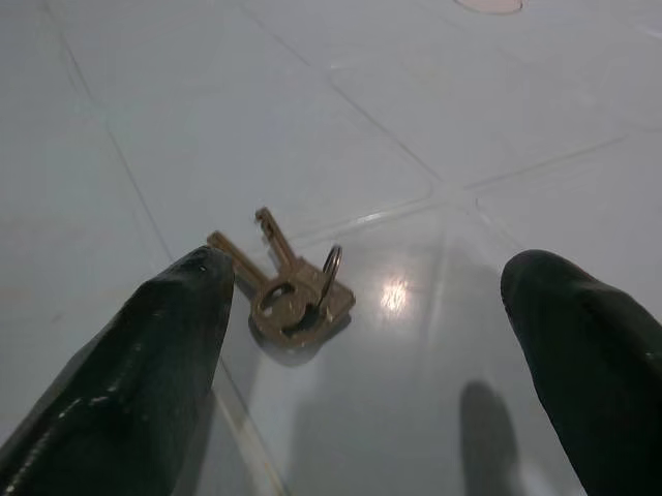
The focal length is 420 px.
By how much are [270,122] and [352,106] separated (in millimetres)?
41

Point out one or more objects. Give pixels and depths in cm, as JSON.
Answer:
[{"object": "keys", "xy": [295, 299], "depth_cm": 12.9}]

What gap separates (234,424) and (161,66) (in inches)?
7.82

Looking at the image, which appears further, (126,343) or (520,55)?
(520,55)

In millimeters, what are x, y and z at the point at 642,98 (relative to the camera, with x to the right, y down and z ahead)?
(160, -74, 218)

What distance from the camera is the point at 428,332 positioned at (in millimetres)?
126

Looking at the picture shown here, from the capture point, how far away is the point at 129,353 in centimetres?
6.1

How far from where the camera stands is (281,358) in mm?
119

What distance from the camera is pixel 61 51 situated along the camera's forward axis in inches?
9.35

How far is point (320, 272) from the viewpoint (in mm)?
137

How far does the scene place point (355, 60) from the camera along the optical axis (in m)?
0.239

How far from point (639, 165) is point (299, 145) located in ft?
0.482

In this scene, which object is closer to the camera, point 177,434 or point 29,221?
point 177,434

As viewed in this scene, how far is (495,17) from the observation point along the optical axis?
28.2 cm

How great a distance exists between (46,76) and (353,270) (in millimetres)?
199

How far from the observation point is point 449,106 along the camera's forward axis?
0.209 m

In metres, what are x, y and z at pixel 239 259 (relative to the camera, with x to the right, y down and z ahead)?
(-0.030, 0.006, 0.139)

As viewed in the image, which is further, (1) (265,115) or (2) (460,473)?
(1) (265,115)
